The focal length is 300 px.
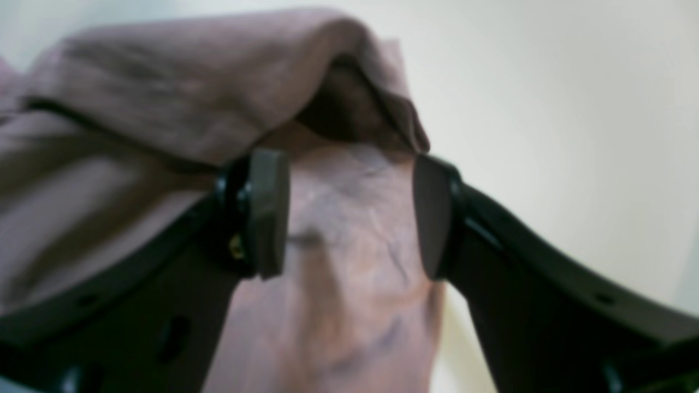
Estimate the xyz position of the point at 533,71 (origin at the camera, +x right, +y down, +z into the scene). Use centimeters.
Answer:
(11.6, -8.0, 18.9)

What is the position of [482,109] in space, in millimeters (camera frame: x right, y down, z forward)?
(80, -53, 182)

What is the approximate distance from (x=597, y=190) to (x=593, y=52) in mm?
92

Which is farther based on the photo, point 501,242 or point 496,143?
point 496,143

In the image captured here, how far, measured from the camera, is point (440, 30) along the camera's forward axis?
18.4 centimetres

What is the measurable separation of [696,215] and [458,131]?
0.567ft

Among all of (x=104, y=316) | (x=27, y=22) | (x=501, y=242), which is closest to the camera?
(x=104, y=316)

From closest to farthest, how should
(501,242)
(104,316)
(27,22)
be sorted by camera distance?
(104,316), (501,242), (27,22)

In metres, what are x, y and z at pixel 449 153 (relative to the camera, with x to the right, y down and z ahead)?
(0.059, -0.026, 0.176)

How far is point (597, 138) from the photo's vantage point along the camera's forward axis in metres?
0.190

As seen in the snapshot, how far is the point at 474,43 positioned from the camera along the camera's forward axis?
0.186 meters

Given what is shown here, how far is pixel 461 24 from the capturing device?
18.6 centimetres

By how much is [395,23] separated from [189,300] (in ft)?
0.597

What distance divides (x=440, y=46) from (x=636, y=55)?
0.141 metres

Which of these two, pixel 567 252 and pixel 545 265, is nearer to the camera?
pixel 545 265

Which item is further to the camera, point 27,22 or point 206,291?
point 27,22

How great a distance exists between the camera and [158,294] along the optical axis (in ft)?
0.201

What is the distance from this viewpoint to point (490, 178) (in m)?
0.178

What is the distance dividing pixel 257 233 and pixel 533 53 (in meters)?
0.205

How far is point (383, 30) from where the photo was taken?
0.180 meters

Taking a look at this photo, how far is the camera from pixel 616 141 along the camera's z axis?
0.192 meters

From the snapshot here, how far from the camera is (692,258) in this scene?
19.0 cm
